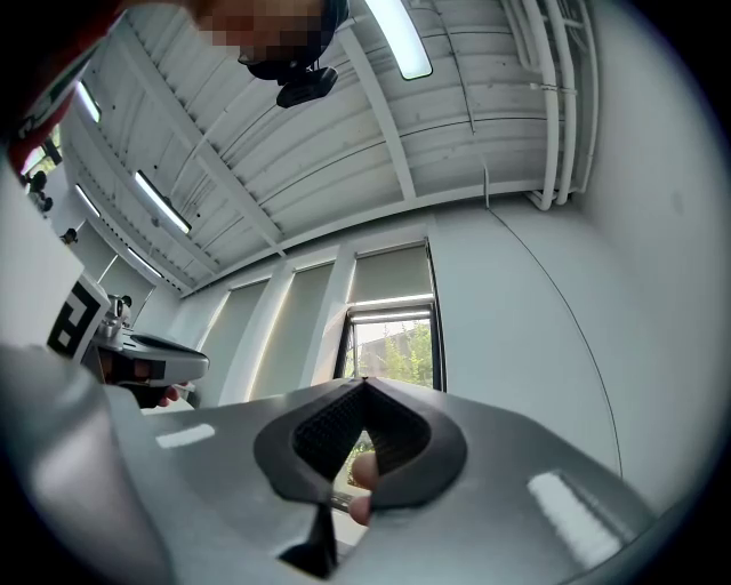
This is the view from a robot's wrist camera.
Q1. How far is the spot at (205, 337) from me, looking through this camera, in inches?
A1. 90.7

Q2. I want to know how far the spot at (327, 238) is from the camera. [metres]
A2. 1.939

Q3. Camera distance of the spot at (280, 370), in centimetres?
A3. 137.3

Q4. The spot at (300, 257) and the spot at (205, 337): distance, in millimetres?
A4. 2317

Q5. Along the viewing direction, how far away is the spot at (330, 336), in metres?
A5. 1.219

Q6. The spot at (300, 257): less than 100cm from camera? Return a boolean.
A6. false

